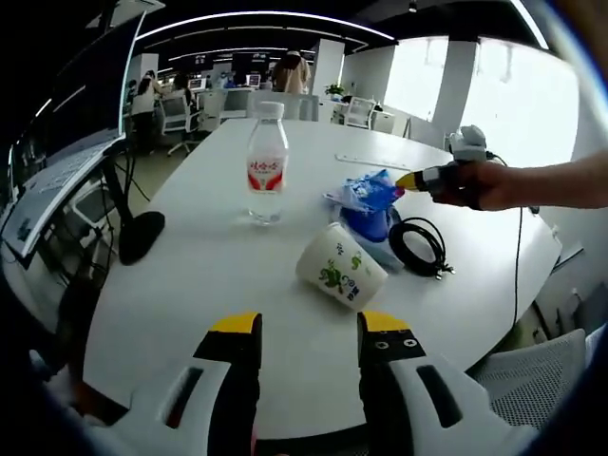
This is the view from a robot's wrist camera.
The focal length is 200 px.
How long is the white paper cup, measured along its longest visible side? That's around 8.1 cm.
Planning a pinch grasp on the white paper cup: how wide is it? Roughly 5.8 cm.
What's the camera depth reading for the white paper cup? Roughly 18.9 cm.
